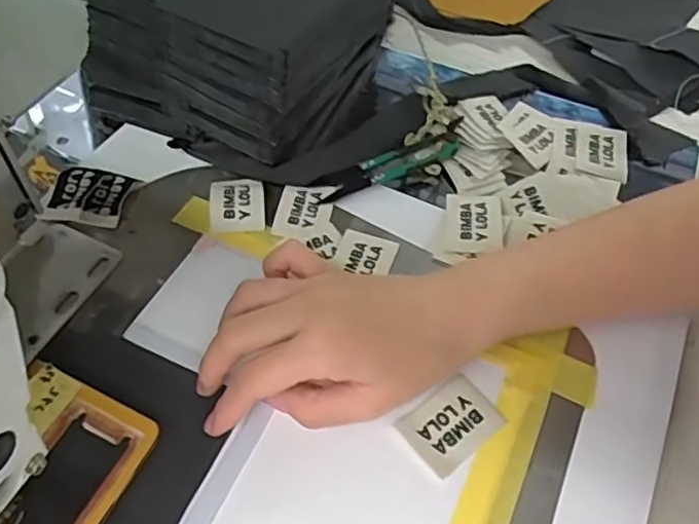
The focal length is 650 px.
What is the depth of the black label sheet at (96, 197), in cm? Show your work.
Opposite edges: (41, 218), (139, 183)
True size ≈ 6.7 cm
Apparent size = √((139 − 41)² + (218 − 183)²) = 104 px
Depth = focal length × true size ÷ apparent size = 650 × 6.7 ÷ 104 = 41.9 cm
